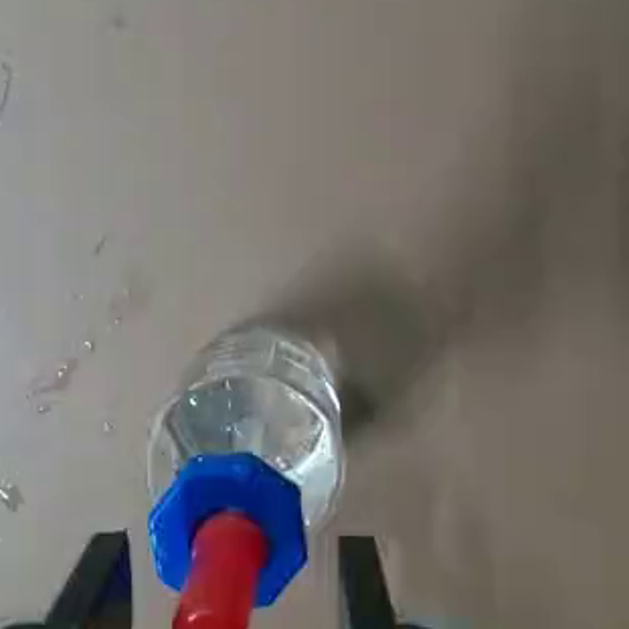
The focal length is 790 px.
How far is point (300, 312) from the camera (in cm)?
27.0
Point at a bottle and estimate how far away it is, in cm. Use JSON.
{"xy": [257, 403], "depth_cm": 21.7}
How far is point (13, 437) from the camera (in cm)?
28.1
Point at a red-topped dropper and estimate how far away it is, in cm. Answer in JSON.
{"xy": [229, 547], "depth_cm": 16.1}
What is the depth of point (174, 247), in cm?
26.7
